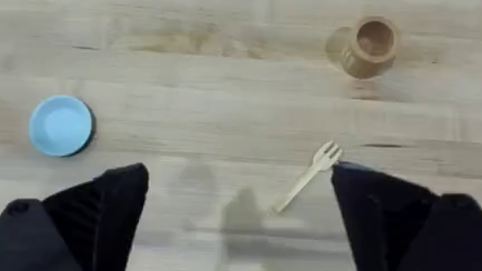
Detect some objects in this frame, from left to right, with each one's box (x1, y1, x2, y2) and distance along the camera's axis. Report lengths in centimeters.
light blue bowl: [29, 96, 93, 157], 52.0 cm
wooden fork: [272, 141, 343, 214], 50.6 cm
wooden cup: [341, 17, 399, 79], 50.5 cm

